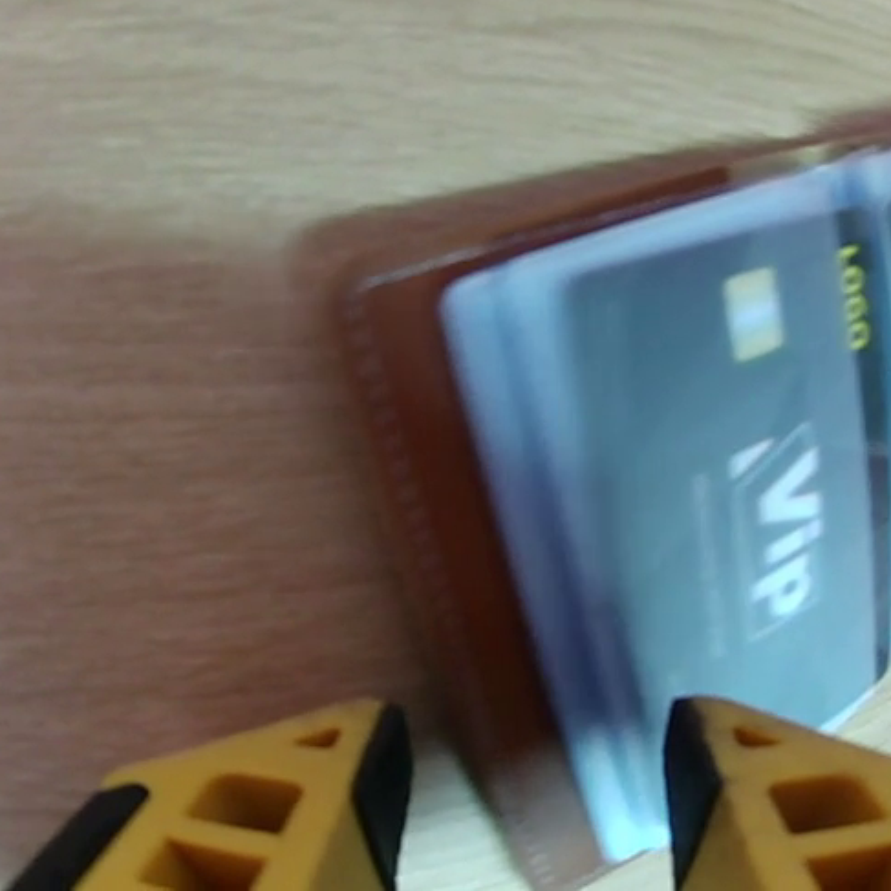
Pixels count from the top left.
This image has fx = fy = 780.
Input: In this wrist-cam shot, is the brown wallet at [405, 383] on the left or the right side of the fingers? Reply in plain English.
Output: Left!
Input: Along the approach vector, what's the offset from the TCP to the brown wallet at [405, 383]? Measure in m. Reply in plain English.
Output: 0.015 m forward.
